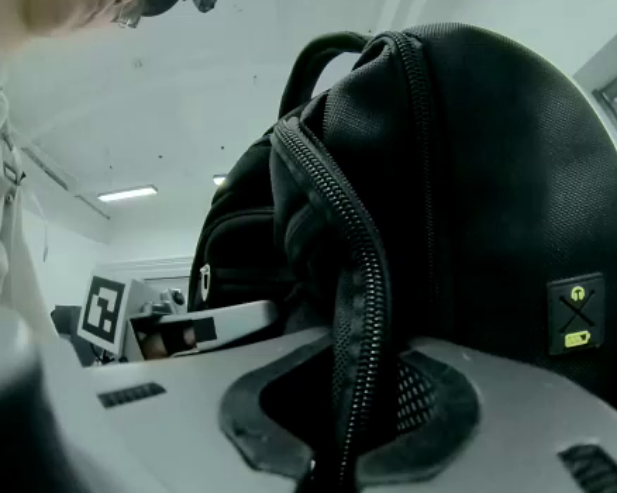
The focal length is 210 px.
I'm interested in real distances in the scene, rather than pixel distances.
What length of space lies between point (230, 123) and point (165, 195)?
67.61 inches

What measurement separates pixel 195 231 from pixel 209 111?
221.5 cm

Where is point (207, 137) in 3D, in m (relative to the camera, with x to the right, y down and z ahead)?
(-1.432, -1.433, 2.676)

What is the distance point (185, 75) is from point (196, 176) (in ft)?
5.860

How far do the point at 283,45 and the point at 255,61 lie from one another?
0.321 meters

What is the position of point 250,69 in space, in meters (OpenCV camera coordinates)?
(-0.682, -1.730, 1.765)

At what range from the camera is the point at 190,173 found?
325.5cm

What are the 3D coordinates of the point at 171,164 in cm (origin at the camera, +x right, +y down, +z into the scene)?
(-213.4, -117.7, 296.8)

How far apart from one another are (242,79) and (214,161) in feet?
5.061

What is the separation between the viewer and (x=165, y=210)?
10.979ft

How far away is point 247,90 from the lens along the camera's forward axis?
2018mm

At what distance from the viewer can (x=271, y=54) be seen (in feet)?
5.273

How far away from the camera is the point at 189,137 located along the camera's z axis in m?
2.612

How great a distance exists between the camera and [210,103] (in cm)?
214.2

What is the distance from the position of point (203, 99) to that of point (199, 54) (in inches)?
22.33

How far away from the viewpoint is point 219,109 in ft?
7.340

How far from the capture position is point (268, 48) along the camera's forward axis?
1.544 meters

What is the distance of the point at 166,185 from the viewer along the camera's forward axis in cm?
318.8
